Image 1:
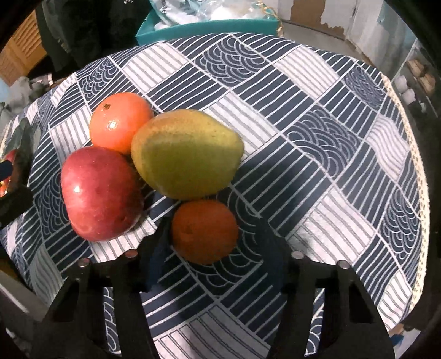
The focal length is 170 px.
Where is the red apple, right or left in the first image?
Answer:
Left.
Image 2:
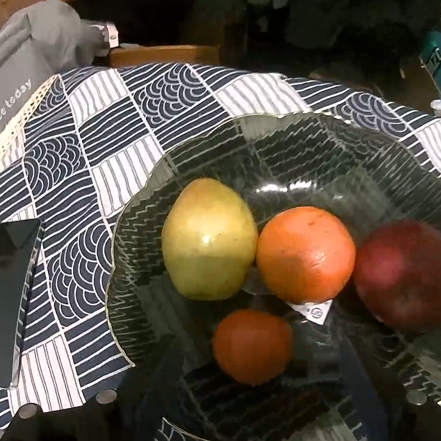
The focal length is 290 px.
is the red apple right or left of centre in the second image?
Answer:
Right.
